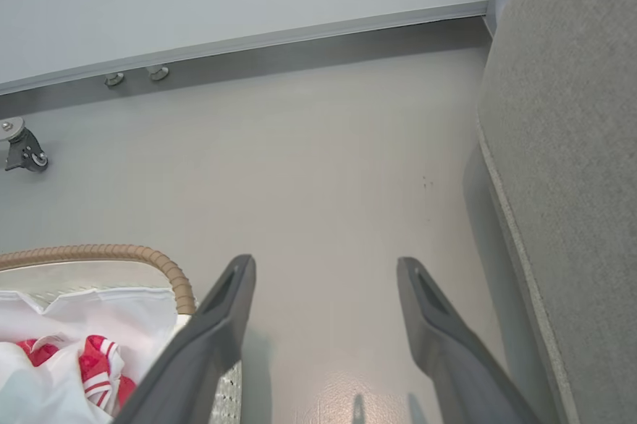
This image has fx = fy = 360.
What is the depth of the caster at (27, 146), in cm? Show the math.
Real size ≈ 6.4 cm
Endpoints: (26, 169), (28, 129)
Size in pixels = sqrt((28 - 26)^2 + (169 - 129)^2) = 40 px
Depth = focal length * real size / size in pixels = 360 * 6.4 / 40 = 57.6 cm
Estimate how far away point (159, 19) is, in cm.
50.7
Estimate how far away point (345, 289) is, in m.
0.387
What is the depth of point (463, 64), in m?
0.537
